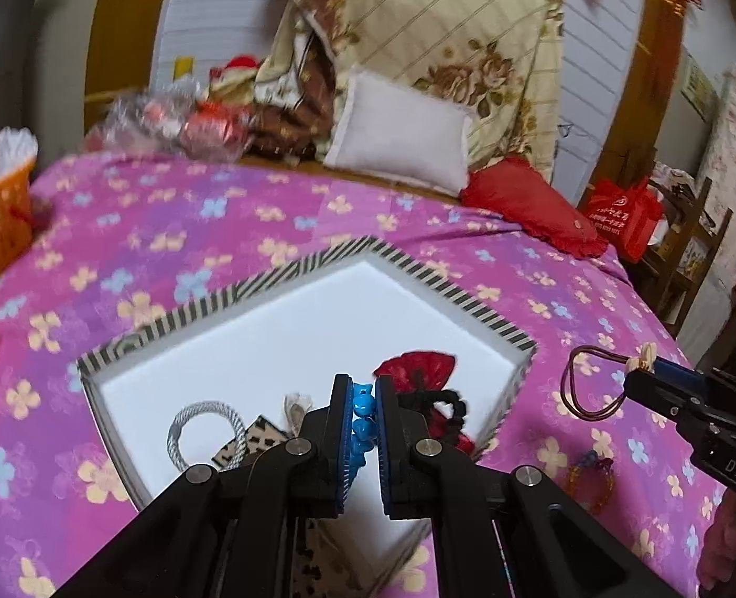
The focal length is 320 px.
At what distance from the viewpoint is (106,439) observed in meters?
0.13

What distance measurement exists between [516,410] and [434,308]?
143 mm

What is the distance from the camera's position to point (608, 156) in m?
1.01

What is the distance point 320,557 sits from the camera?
120mm

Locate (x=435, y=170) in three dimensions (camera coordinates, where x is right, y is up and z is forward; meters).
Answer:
(0.183, 0.349, 0.817)

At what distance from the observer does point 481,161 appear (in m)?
0.93

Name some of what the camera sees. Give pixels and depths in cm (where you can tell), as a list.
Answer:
- silver ring tie [203,427]
- blue bead bracelet [363,422]
- orange-bead bracelet [591,474]
- striped tray [313,264]: 32.2 cm
- red-and-black scrunchie [429,369]: 25.9 cm

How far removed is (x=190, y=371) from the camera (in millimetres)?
216

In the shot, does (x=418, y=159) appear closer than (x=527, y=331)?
No

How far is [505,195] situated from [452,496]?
2.684 feet

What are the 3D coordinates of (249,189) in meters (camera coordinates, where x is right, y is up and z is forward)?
(-0.199, 0.183, 0.495)

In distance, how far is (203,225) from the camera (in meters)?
0.38

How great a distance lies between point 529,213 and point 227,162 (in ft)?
2.41

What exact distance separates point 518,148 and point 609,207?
0.53 metres

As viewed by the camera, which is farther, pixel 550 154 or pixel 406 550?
pixel 550 154

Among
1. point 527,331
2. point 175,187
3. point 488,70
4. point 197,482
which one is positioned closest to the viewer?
point 197,482

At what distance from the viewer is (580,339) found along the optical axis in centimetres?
38.8

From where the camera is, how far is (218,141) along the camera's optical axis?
0.65m
